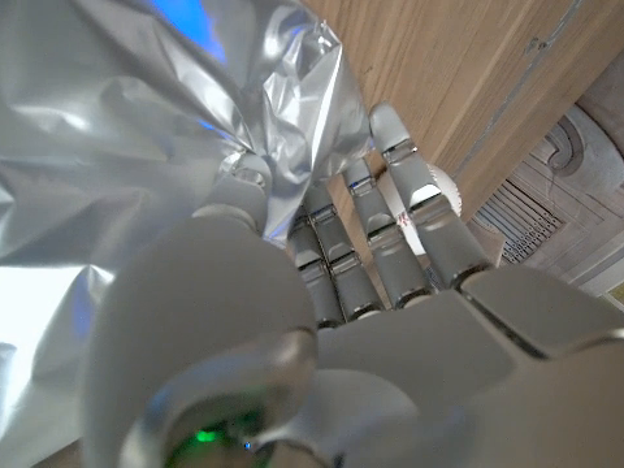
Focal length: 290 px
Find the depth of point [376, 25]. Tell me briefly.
About 13.7 cm.
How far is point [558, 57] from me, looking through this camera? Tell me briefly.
Looks like 27.2 cm.
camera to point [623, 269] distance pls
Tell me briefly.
Roughly 44.6 cm from the viewpoint.
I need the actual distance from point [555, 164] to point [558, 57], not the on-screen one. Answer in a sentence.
They're about 28.2 cm apart.
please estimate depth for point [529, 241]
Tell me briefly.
Estimated at 55.2 cm.
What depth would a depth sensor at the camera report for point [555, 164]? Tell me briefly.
Looks like 48.0 cm.
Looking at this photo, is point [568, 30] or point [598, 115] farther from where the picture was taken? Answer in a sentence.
It would be point [598, 115].
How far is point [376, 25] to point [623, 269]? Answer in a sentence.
They're about 59.8 cm apart.
